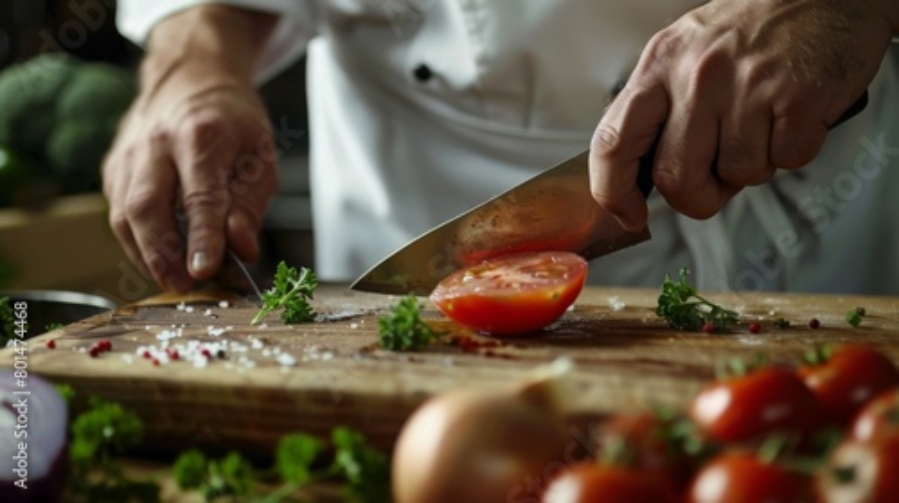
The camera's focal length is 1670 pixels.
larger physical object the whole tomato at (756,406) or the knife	The knife.
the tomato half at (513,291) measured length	0.08 m.
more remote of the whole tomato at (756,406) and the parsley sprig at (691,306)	The parsley sprig.
